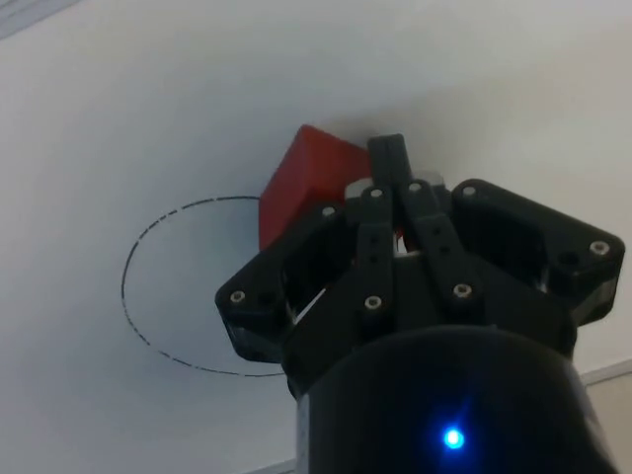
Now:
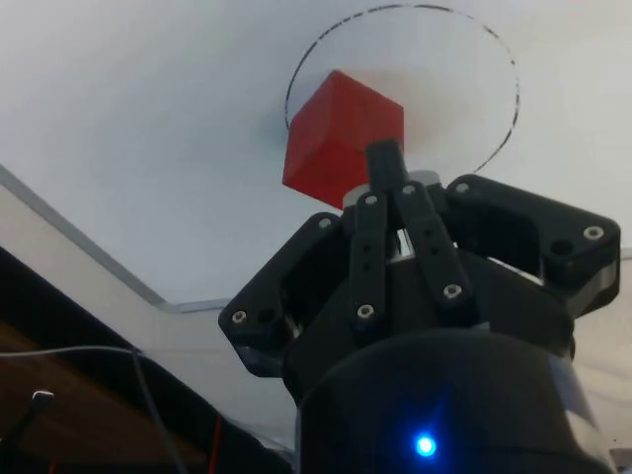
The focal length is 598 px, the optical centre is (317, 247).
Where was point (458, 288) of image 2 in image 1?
moved
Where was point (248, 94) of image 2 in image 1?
[82, 298]
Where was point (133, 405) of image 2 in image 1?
out of view
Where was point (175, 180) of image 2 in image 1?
[25, 394]
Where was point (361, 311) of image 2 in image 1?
moved
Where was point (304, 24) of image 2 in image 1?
[123, 226]
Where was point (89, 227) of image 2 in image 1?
out of view
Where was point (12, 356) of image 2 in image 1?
out of view
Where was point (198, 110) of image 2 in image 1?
[34, 320]
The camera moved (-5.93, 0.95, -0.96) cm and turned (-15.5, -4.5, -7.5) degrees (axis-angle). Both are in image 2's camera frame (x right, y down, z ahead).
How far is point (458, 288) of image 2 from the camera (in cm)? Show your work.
In image 1: it moved, so can't triangulate
Depth by eye ≈ 13.2 cm
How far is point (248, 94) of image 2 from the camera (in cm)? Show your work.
In image 1: (82, 298)
Lens distortion: small
With the camera's turn undone = (82, 298) rotated by (15.5, 4.5, 7.5) degrees = (137, 108)
Parallax in x = 137 − 248 = -111 px
Pixels from centre = 137 − 317 = -180 px
Depth = (focal length × move right − pixels from centre × move ahead) / parallax = (598 × (-5.93) − (-180) × (-0.96)) / (-111) = (-3546.14 − 172.8) / (-111) = -3718.94 / (-111) = 33.5 cm
